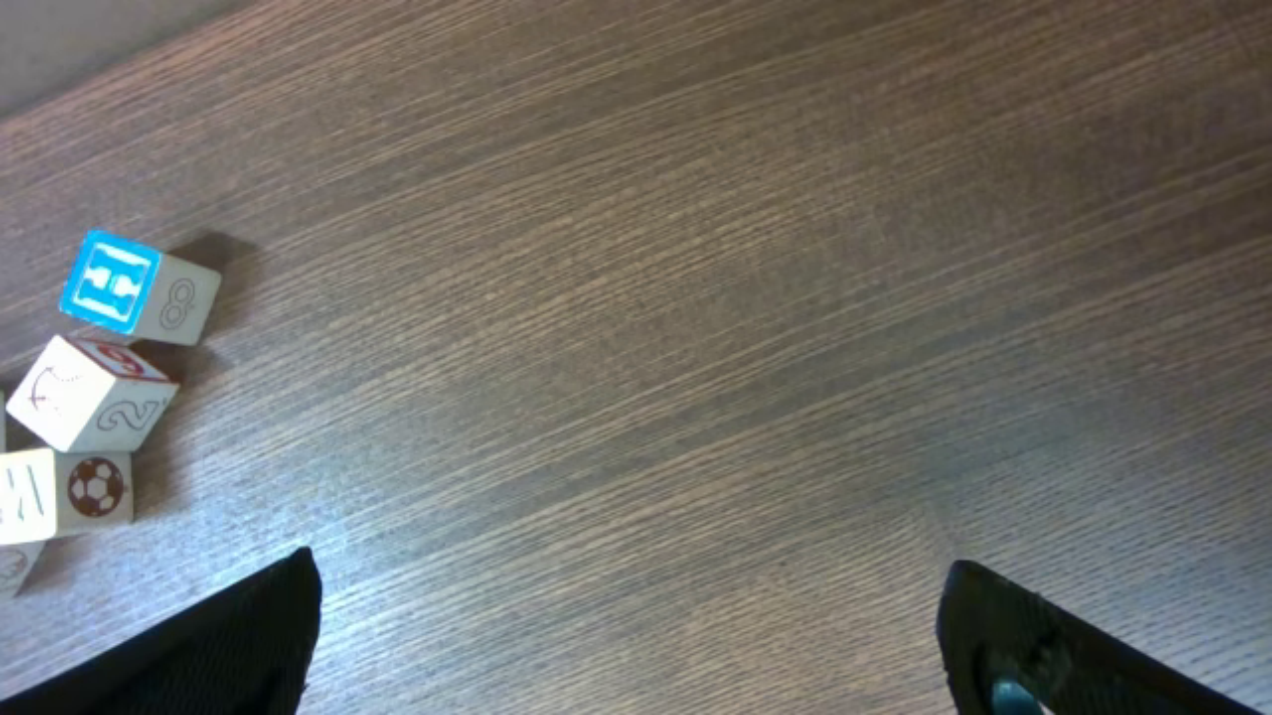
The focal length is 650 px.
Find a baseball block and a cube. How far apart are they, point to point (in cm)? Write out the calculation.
Baseball block: at (64, 489), depth ~ 21.2 cm
Cube: at (140, 290), depth ~ 21.6 cm
Gap across the image ~ 7.0 cm
Depth gap = 21.6 - 21.2 = 0.4 cm
Total distance = sqrt(gap across the image**2 + depth gap**2) = sqrt(7.0**2 + 0.4**2) = 7.0 cm
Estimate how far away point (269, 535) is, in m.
0.233
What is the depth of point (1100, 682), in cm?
6.4
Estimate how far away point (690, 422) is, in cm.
22.5
